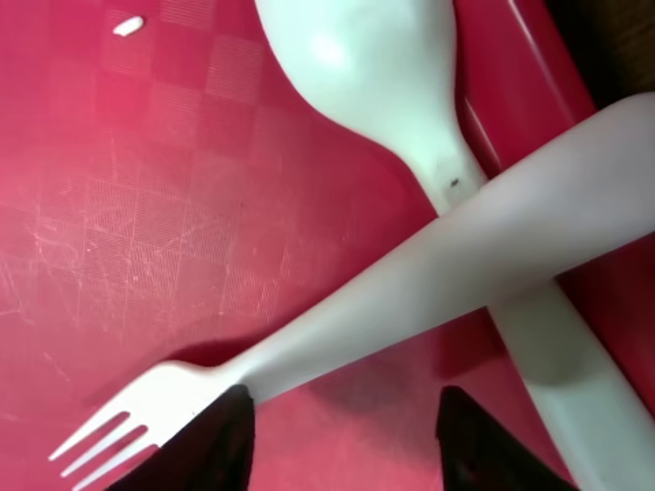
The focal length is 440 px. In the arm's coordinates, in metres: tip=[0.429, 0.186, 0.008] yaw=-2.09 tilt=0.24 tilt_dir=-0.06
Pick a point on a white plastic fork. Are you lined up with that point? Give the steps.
White plastic fork: at (459, 266)
Going straight down, the gripper lands at: (351, 370)
Error right in the picture: about 0.022 m
Error up in the picture: about 0.031 m
Picture right, in the arm's axes = (cos(yaw), sin(yaw)) = (cos(-2.09), sin(-2.09)) = (-0.496, -0.868)
Picture up, in the arm's axes = (-sin(yaw), cos(yaw)) = (0.868, -0.496)
Move = error right * picture right + error up * picture up = 0.022 * (-0.496, -0.868) + 0.031 * (0.868, -0.496) = (0.016, -0.034) m
Target = tip + move = (0.429, 0.186) + (0.016, -0.034) = (0.445, 0.152) m
Length of the move = sqrt(0.016^2 + (-0.034)^2) = 0.038 m
Lined up (within 0.02 m)? 0.038 >= 0.02, so no
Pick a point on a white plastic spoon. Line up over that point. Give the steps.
White plastic spoon: at (390, 68)
Going straight down, the gripper lands at: (351, 370)
Error right in the picture: about 0.008 m
Error up in the picture: about 0.069 m
Picture right, in the arm's axes = (cos(yaw), sin(yaw)) = (cos(-2.09), sin(-2.09)) = (-0.496, -0.868)
Picture up, in the arm's axes = (-sin(yaw), cos(yaw)) = (0.868, -0.496)
Move = error right * picture right + error up * picture up = 0.008 * (-0.496, -0.868) + 0.069 * (0.868, -0.496) = (0.056, -0.041) m
Target = tip + move = (0.429, 0.186) + (0.056, -0.041) = (0.485, 0.145) m
Length of the move = sqrt(0.056^2 + (-0.041)^2) = 0.069 m
Lined up before moving (within 0.02 m)? 0.069 >= 0.02, so no
